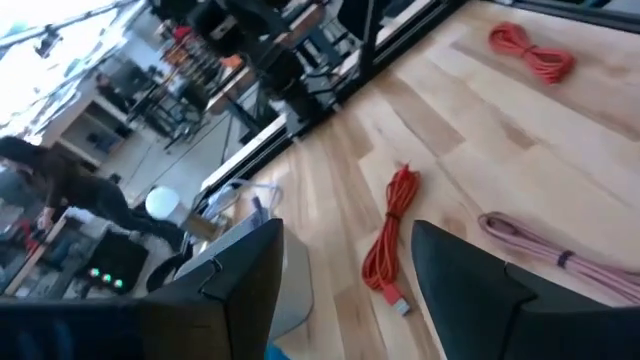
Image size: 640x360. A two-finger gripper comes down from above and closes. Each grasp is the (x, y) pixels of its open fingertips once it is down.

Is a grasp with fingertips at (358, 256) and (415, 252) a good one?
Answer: Yes

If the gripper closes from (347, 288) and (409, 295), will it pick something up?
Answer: No

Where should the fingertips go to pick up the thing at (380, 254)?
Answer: [[373, 238], [408, 231]]

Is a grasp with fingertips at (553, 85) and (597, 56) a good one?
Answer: No

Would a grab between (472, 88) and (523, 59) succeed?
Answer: No

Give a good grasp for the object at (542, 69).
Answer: [[513, 61], [540, 43]]

